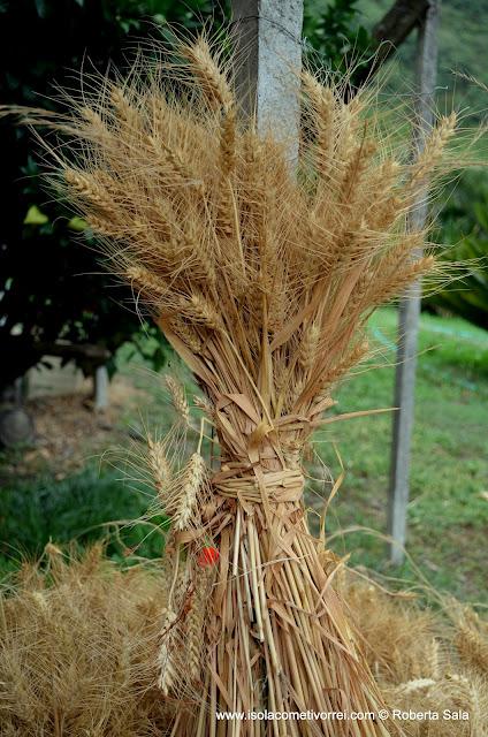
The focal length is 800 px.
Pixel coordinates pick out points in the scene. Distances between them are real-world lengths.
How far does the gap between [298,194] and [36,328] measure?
290 cm

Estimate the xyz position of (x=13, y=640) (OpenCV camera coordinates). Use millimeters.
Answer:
(-430, 507, 1485)

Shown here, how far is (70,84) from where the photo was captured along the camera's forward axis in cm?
249

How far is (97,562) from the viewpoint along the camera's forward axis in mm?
1860

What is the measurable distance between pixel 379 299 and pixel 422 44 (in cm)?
215

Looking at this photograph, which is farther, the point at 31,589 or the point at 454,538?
the point at 454,538

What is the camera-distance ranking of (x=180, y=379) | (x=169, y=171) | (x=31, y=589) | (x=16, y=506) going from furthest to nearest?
(x=16, y=506), (x=31, y=589), (x=180, y=379), (x=169, y=171)

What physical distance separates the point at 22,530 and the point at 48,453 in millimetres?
2465

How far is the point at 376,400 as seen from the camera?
21.8ft

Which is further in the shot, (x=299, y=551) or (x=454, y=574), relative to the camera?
(x=454, y=574)

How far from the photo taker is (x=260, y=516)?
123 cm

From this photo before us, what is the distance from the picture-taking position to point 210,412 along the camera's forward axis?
4.15ft

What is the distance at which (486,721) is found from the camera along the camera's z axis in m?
1.40

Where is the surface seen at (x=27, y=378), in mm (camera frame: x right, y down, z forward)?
(-1592, 72, 5848)

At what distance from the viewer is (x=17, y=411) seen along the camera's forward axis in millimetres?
5367

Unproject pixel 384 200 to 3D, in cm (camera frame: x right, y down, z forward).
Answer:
(21, -25, 118)

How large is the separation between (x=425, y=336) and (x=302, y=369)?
8913 millimetres

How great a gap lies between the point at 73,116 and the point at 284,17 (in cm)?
43

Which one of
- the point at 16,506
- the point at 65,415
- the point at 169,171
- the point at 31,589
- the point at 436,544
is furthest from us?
the point at 65,415

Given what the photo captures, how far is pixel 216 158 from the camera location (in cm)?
119

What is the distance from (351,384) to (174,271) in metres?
6.24

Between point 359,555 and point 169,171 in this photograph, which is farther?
point 359,555

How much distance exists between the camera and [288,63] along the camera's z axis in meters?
1.31
